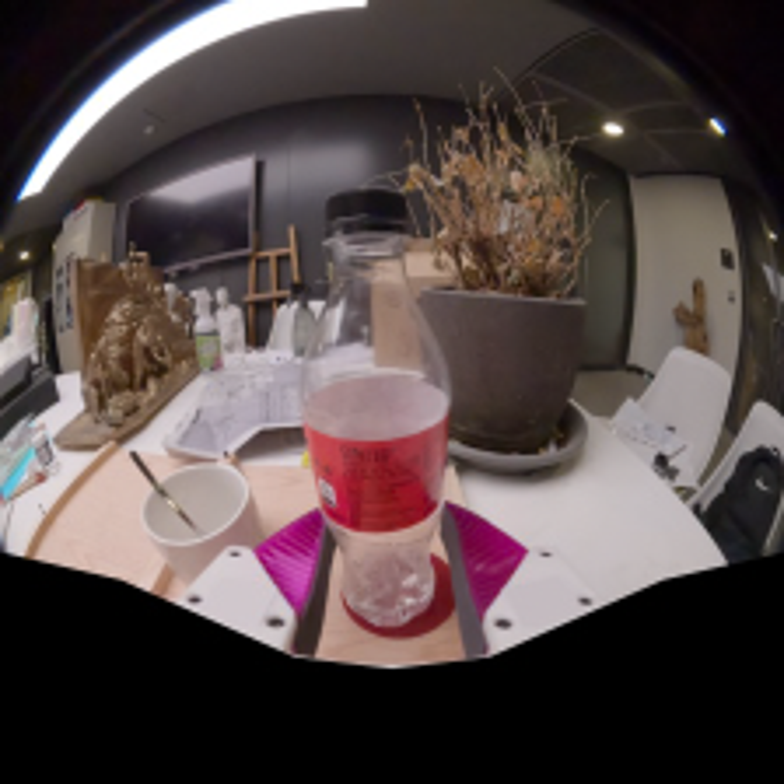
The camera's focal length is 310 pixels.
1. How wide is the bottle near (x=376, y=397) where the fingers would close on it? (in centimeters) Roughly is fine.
about 5 centimeters
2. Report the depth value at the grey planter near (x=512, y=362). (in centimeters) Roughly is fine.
about 30 centimeters
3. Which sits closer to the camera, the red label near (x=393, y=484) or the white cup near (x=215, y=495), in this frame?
the red label
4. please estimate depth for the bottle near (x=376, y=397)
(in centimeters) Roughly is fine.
about 9 centimeters
